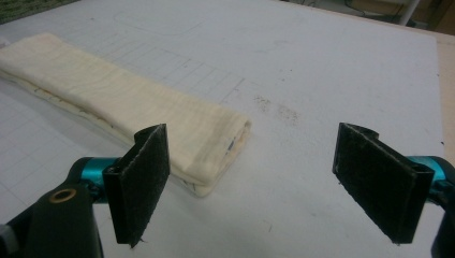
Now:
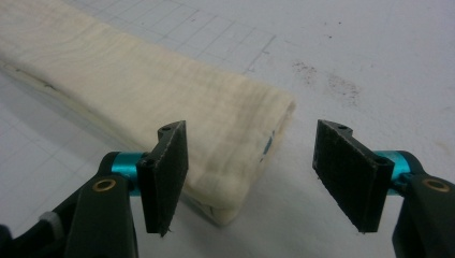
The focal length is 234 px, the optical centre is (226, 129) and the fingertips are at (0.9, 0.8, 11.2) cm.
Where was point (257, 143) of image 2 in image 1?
[224, 144]
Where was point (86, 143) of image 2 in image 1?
[108, 148]
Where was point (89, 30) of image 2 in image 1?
[113, 74]
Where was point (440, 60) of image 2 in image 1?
[356, 97]
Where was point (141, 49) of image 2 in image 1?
[149, 87]
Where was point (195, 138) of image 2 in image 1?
[186, 143]
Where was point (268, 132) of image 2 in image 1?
[231, 137]
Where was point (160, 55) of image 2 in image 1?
[163, 91]
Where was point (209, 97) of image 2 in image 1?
[196, 118]
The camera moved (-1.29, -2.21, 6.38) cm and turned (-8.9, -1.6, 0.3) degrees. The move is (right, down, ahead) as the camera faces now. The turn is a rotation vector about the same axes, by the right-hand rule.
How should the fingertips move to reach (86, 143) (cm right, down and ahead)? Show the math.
Match in image 1: (108, 148)
Lens distortion: small
Without the rotation = (108, 148) rotated by (8.9, 1.6, -0.3) degrees = (116, 112)
Parallax in y = 112 - 143 = -31 px
Pixels from centre = 112 - 129 = -17 px
Depth = (focal length · move down - pixels from centre · move ahead) / parallax = (234 · (-2.21) - (-17) · 6.38) / (-31) = (-517.14 - (-108.46)) / (-31) = -408.68 / (-31) = 13.2 cm
Right of the camera = (x - centre x) · depth / focal length = (86 - 226) · 13.2 / 234 = -7.9 cm
Down from the camera = (y - centre y) · depth / focal length = (143 - 129) · 13.2 / 234 = 0.8 cm
Offset = (right, down, depth) - fingertips = (-7.9, 0.8, 13.2) - (0.9, 0.8, 11.2) = (-8.8, 0.0, 2.0) cm
Would the fingertips close on that exact spot? no
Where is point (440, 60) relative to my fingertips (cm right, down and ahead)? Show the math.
Match in image 1: (356, 97)
Lens distortion: small
Without the rotation = (356, 97) rotated by (8.9, 1.6, -0.3) degrees = (369, 57)
Parallax in x = 369 - 440 = -71 px
Pixels from centre = 369 - 226 = 143 px
Depth = (focal length · move right - pixels from centre · move ahead) / parallax = (234 · (-1.29) - 143 · 6.38) / (-71) = (-301.86 - 912.34) / (-71) = -1214.2 / (-71) = 17.1 cm
Right of the camera ≈ 15.8 cm
Down from the camera ≈ -5.1 cm
Offset = (right, down, depth) - fingertips = (15.8, -5.1, 17.1) - (0.9, 0.8, 11.2) = (14.9, -5.9, 5.9) cm
Would the fingertips close on that exact spot? no
